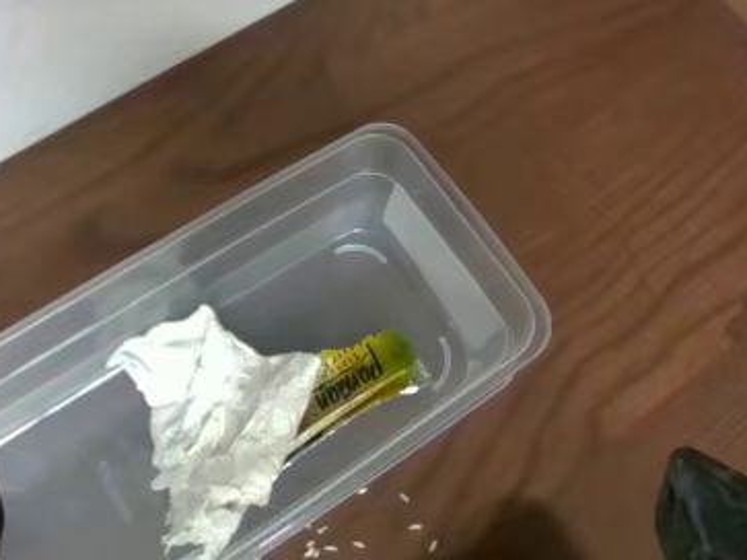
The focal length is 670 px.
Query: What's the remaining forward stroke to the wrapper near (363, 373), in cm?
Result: Roughly 23.6 centimeters
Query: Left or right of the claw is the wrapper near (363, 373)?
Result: Right
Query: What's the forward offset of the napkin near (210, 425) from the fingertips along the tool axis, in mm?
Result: Roughly 199 millimeters
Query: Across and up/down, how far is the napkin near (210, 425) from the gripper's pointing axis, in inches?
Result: Left 2.1 inches and down 5.4 inches
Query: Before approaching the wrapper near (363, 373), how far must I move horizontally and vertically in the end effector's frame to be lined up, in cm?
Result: Right 2.5 centimeters and down 13.2 centimeters
